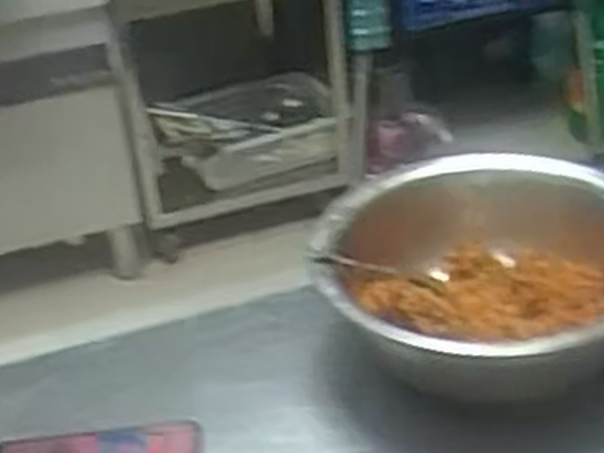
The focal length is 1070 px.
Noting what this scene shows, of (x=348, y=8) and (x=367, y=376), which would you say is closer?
(x=367, y=376)

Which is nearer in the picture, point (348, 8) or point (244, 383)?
point (244, 383)

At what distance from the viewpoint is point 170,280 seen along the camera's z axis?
8.311 ft

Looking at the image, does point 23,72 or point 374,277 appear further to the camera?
point 23,72

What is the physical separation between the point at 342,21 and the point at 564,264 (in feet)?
5.40

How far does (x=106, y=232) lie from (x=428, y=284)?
163.9 cm

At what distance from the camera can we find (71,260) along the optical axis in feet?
8.01

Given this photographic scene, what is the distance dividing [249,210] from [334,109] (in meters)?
0.34

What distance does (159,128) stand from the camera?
2.53m

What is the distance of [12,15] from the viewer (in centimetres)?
216.8

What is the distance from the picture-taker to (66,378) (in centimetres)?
92.8

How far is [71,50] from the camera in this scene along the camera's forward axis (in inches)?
85.83

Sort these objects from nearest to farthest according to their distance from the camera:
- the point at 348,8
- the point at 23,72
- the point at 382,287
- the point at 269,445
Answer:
the point at 269,445 → the point at 382,287 → the point at 23,72 → the point at 348,8

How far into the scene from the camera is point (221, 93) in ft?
8.68

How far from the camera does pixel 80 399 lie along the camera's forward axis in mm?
927

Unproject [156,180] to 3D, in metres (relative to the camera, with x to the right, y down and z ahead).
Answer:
(-0.343, -0.110, 2.492)

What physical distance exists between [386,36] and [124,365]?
5.534ft

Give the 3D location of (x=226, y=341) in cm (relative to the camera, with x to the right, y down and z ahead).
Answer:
(-6.8, 10.3, 95.4)

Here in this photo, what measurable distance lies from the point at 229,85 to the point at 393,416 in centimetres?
192.3

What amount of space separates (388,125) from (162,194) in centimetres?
65.1

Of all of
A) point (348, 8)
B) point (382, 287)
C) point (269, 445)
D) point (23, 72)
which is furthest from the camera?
point (348, 8)

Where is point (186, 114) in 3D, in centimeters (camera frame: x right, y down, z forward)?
(-27.9, -27.1, 256.0)

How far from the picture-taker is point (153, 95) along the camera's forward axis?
2.81m
